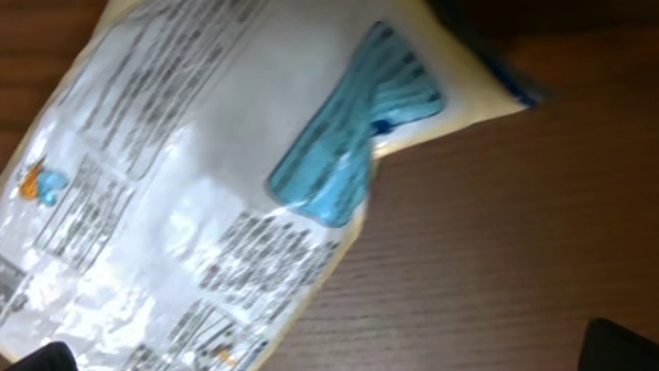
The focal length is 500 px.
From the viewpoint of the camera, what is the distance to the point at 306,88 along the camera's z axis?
5.51 inches

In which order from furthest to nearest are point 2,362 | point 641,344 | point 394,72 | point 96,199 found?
point 2,362, point 96,199, point 394,72, point 641,344

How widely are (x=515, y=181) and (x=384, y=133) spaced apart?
0.218 feet

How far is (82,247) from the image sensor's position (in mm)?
162

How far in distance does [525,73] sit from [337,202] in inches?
3.43

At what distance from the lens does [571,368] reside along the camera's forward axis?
0.201 metres

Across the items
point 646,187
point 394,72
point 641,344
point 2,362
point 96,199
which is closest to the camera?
point 641,344

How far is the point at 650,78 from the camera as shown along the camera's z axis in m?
0.176

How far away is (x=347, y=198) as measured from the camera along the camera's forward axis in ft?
0.485

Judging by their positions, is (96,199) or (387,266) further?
(387,266)

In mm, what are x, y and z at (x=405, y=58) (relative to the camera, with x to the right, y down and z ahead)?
(21, -35, 137)

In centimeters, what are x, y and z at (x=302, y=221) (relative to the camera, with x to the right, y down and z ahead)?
(-0.8, 1.1, 14.9)

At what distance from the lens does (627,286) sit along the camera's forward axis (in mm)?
192

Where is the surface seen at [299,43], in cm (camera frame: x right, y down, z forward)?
(-0.9, -3.9, 13.8)

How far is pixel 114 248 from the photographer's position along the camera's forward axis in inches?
6.29

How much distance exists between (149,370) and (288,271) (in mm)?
68

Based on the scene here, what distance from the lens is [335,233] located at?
0.154 m

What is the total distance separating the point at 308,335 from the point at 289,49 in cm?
12.2

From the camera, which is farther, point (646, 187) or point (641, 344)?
point (646, 187)

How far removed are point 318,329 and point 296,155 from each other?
0.093 meters

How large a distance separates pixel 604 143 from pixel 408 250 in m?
0.081

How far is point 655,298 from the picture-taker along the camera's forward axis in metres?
0.193

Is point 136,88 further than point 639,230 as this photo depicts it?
No
